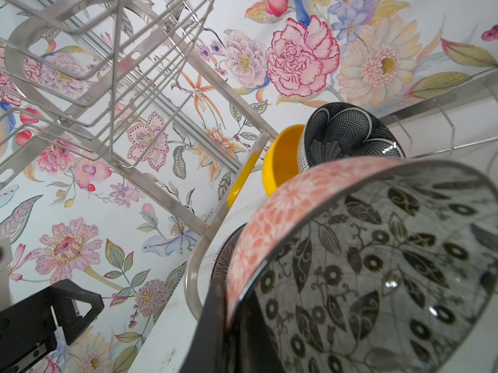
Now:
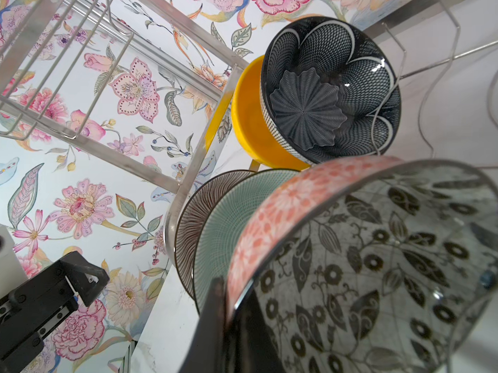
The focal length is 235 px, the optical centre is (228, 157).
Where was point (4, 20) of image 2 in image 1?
[46, 62]
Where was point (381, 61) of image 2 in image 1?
[393, 143]
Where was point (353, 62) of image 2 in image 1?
[370, 141]
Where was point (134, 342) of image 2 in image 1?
out of view
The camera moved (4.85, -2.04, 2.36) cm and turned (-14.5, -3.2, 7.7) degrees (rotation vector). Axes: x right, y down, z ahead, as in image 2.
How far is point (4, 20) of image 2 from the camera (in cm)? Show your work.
Same point in image 1: (46, 62)
Lens distortion: small, but non-square pixels can throw off triangulation
Depth ≈ 60.0 cm
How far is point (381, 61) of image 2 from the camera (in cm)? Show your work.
Same point in image 1: (393, 143)
Lens distortion: small, but non-square pixels can throw off triangulation
Depth ≈ 19.0 cm
